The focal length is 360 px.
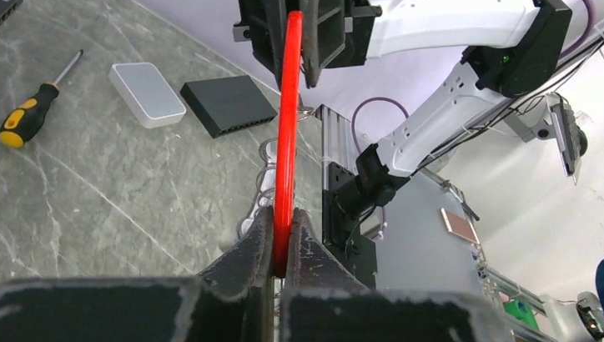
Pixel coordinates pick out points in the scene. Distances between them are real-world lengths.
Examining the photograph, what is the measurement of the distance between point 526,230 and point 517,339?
0.94 metres

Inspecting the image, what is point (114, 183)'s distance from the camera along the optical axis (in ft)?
1.43

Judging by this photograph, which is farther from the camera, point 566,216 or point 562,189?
point 566,216

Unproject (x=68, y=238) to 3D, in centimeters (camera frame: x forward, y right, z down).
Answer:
(37.2, -24.3, 7.0)

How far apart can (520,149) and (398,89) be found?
0.70m

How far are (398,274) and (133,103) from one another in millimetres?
547

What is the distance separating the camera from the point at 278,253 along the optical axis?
0.09m

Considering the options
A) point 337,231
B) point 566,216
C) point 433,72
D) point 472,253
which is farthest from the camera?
point 566,216

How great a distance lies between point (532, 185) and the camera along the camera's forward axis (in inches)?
55.71

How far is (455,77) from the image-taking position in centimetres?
47.9

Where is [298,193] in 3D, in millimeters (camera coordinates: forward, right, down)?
(641, -7, 41)

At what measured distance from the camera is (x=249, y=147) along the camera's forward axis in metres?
0.63

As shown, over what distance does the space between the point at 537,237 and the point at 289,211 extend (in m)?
1.92

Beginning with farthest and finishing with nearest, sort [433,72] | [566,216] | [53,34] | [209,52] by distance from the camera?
1. [566,216]
2. [433,72]
3. [209,52]
4. [53,34]

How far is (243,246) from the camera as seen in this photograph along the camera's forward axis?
3.88 inches

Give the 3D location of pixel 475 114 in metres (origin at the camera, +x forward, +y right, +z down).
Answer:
(0.486, 0.236, -0.076)

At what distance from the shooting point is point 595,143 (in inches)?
49.20

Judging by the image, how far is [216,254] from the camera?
470 millimetres

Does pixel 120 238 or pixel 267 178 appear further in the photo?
pixel 267 178

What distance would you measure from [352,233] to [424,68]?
0.41 m

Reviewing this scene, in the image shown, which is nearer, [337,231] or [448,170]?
[337,231]

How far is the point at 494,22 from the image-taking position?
1.198 feet

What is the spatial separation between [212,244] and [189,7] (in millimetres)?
501
